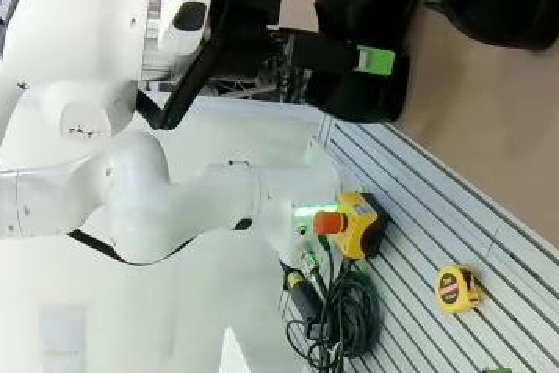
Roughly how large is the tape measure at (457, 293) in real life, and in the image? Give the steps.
True size ≈ 5.8 cm
Opposite edges: (451, 265), (462, 311)
Apparent size = sqrt((462 - 451)^2 + (311 - 265)^2) = 47 px
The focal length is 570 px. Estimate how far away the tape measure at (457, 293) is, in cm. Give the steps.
Depth = focal length * true size / apparent size = 570 * 5.8 / 47 = 70.3 cm
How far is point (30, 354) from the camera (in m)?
1.968
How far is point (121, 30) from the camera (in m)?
0.431
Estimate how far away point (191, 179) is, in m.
0.904
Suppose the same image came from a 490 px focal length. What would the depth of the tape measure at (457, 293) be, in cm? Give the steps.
Depth = focal length * true size / apparent size = 490 * 5.8 / 47 = 60.5 cm
